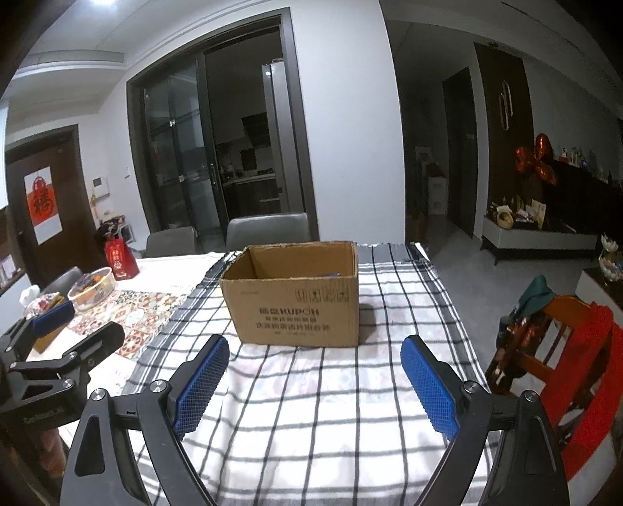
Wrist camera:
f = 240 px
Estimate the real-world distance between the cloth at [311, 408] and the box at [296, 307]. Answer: roughly 0.164 metres
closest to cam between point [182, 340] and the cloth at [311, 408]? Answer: the cloth at [311, 408]
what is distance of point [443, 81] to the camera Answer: roughly 2.264 metres
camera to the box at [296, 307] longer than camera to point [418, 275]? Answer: no
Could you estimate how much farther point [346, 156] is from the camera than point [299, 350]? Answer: roughly 0.929 metres
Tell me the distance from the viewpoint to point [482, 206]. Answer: roughly 2.099 metres
